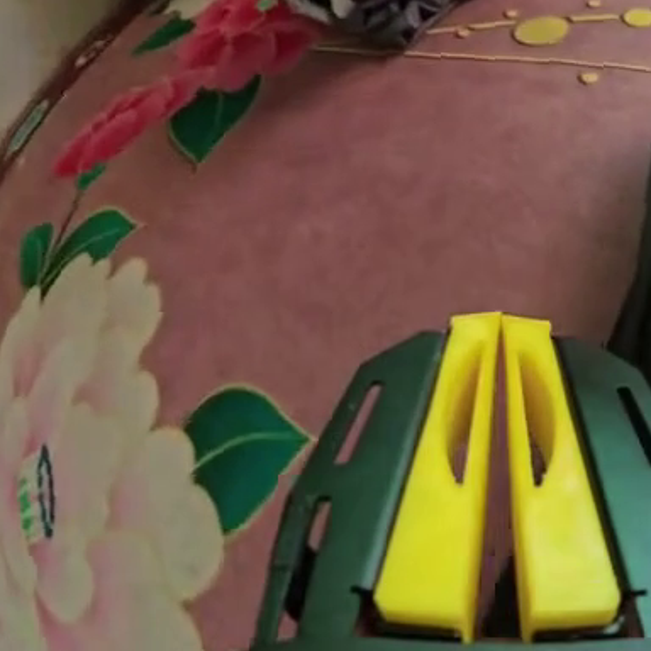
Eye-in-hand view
Let me know the depth of the spot at pixel <473, 38>. A rough figure will do. Tell me briefly. 17 inches from the camera.
The spot at pixel <182, 406> is how far from the camera? A rough figure will do. Tell me briefly. 16 inches.
Give me the range from the camera to the spot at pixel <211, 577>. A rough figure will do. Tell me briefly. Roughly 13 inches from the viewpoint.
Which one's further back, the spot at pixel <302, 306> or the spot at pixel <175, 148>? Tell me briefly. the spot at pixel <175, 148>
the camera and the spot at pixel <563, 175> less than 17 inches apart? Yes
